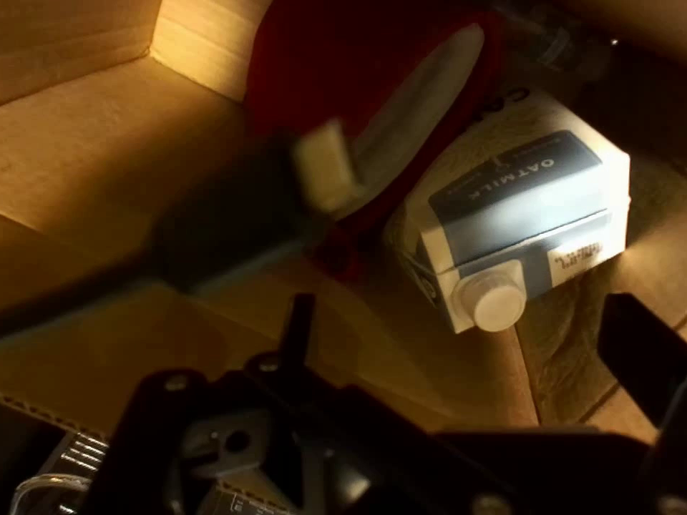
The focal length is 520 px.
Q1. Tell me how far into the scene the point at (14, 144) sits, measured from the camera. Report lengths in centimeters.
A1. 24.5 cm.

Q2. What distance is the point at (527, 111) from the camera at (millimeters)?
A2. 265 mm.

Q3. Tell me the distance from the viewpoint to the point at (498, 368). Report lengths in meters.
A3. 0.288 m.

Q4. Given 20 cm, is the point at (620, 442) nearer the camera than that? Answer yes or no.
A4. Yes.

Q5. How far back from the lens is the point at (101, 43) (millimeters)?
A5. 325 mm.

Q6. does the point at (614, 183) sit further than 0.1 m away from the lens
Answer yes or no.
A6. Yes.

